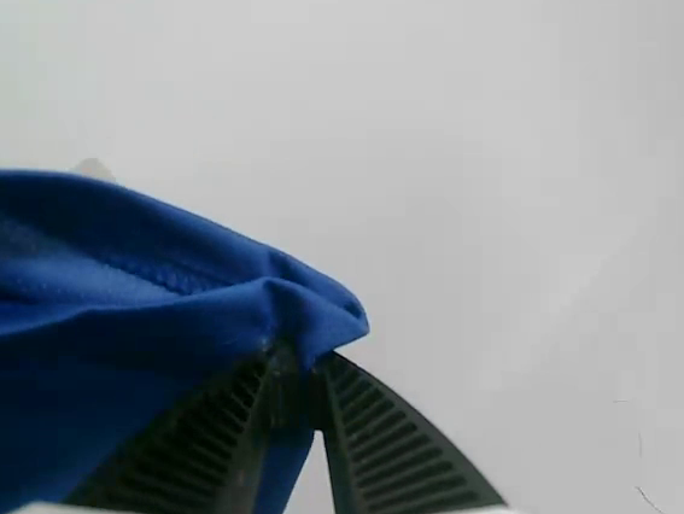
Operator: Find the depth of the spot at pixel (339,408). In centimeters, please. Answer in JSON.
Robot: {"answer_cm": 10.4}
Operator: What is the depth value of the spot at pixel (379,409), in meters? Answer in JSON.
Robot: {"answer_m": 0.104}
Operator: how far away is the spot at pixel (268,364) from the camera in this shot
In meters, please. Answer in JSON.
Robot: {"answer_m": 0.118}
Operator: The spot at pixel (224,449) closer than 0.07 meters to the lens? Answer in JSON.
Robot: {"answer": false}
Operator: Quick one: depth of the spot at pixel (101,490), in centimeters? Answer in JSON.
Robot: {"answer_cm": 8.1}
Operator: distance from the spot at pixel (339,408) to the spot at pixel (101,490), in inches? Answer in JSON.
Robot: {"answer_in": 1.7}
